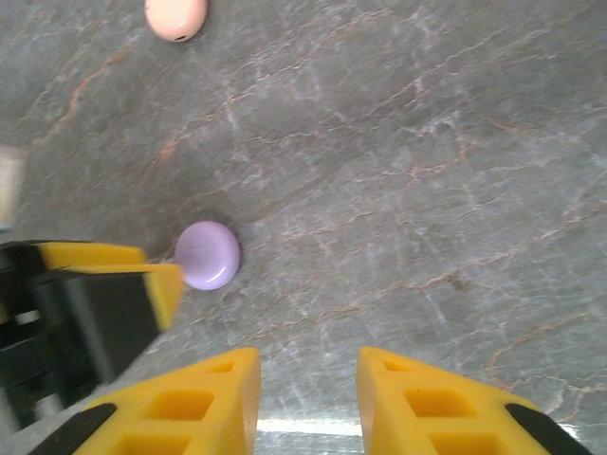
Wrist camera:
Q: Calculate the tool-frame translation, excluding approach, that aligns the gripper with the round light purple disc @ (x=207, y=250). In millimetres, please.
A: 71 mm left and 58 mm down
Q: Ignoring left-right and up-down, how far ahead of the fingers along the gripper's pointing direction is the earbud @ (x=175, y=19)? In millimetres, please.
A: 248 mm
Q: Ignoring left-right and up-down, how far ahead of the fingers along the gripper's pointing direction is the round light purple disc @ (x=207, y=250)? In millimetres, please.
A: 157 mm
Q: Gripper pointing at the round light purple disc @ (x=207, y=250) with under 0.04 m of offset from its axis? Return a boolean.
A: False
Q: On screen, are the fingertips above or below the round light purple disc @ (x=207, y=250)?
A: Below
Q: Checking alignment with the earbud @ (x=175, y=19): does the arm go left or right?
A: Left
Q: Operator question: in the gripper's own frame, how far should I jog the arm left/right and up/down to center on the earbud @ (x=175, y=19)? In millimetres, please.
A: 100 mm left and 90 mm up
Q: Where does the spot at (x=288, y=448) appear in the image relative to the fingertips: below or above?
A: Below
